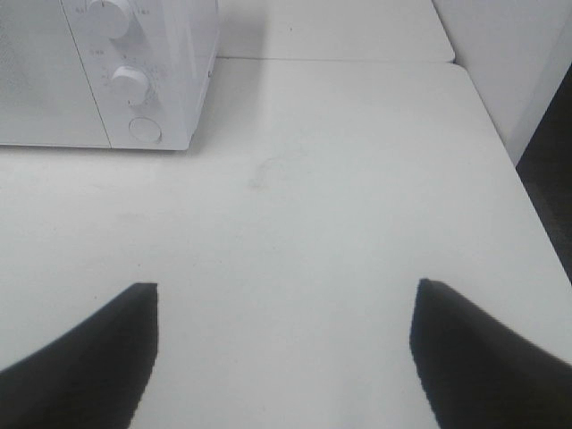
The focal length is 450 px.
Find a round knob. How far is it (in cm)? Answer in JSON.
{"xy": [130, 82], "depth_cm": 44.4}
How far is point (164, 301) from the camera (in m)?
0.407
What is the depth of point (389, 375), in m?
0.362
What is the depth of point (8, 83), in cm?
46.9
